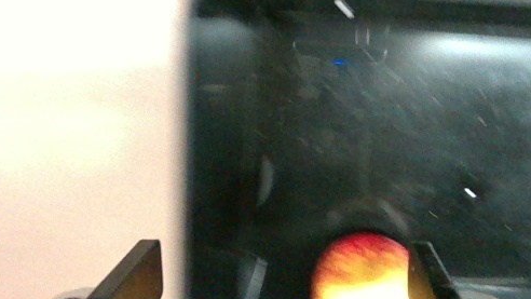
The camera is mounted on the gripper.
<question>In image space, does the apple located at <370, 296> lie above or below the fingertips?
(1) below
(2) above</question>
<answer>1</answer>
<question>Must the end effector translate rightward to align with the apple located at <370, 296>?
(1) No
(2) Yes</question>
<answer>2</answer>
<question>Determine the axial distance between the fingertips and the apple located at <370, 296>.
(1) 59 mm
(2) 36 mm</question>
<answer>1</answer>
